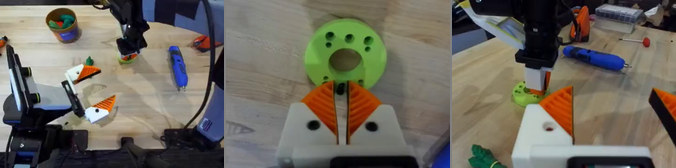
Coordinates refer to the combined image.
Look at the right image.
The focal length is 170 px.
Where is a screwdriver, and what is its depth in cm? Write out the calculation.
Pixel: (594, 57)
Edges: (563, 52), (628, 66)
Apparent span = √((628 − 563)² + (66 − 52)²) = 66 px
Real span ≈ 21.6 cm
Distance = focal length × real span / apparent span = 170 × 21.6 / 66 = 55.6 cm
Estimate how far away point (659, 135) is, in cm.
34.6
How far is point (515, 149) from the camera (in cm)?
11.3
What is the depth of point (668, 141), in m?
0.33
